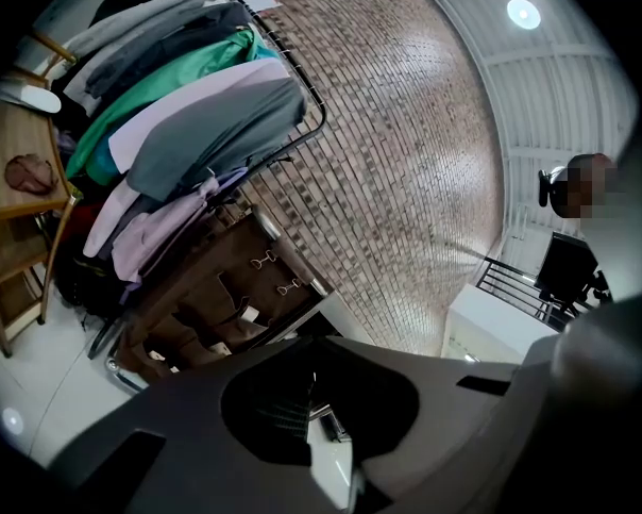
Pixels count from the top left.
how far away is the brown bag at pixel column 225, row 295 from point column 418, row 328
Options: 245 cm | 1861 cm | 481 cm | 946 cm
245 cm

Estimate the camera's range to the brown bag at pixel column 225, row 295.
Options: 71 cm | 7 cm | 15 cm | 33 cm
33 cm

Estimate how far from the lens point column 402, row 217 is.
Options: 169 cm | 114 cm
114 cm

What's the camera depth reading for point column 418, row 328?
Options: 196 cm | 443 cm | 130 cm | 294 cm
196 cm

